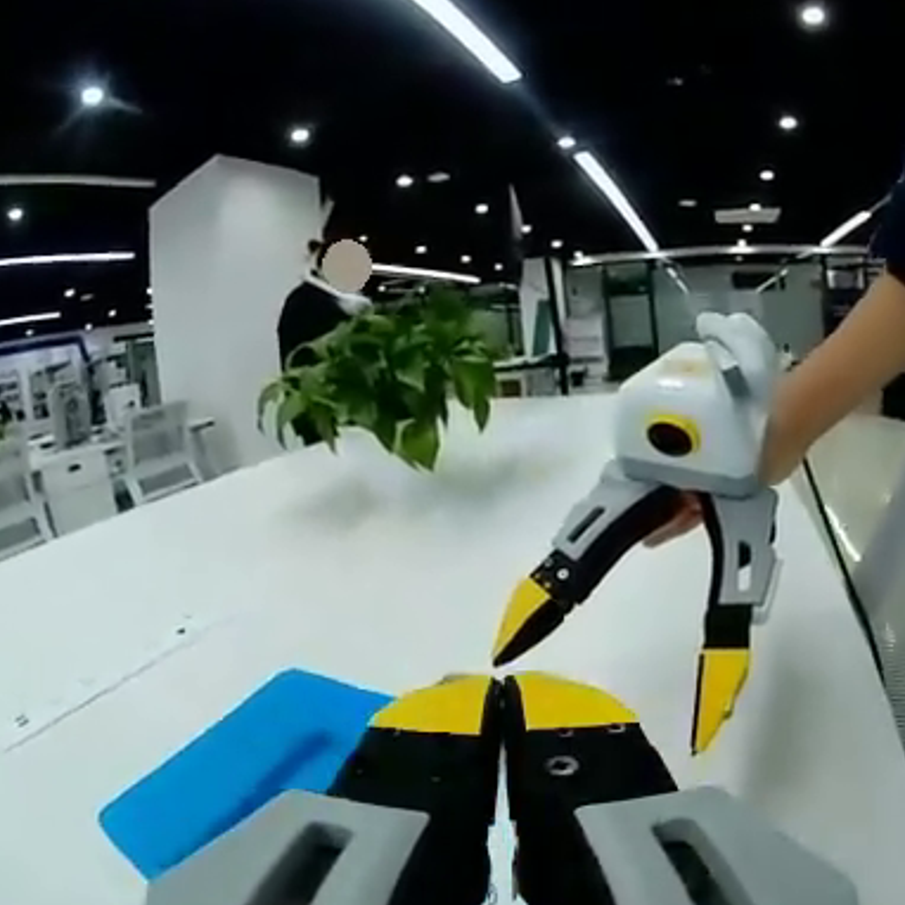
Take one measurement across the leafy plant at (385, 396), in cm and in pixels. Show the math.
Physical size ≈ 30.2 cm
Opposite edges: (319, 434), (486, 339)
Size in the image = √((486 − 319)² + (434 − 339)²) = 192 px
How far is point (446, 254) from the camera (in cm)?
530.6
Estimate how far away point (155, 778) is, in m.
0.167
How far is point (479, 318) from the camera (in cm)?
80.0
